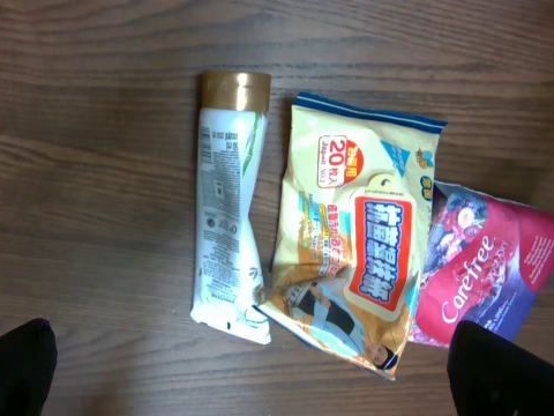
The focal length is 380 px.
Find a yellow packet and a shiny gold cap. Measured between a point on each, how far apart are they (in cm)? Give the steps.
Yellow packet: pixel (354, 231), depth: about 28.8 cm
Shiny gold cap: pixel (234, 89), depth: about 24.6 cm
Offset across the image: about 13.2 cm
Depth offset = 28.8 - 24.6 = 4.2 cm
Straight-line distance = sqrt(offset across the image^2 + depth offset^2) = sqrt(13.2^2 + 4.2^2) = 13.9 cm
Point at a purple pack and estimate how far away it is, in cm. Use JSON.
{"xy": [481, 272], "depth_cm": 29.0}
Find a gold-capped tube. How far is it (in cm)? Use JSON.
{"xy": [227, 209], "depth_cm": 26.7}
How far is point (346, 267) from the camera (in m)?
0.302
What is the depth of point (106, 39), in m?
0.271
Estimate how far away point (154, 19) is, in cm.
27.0
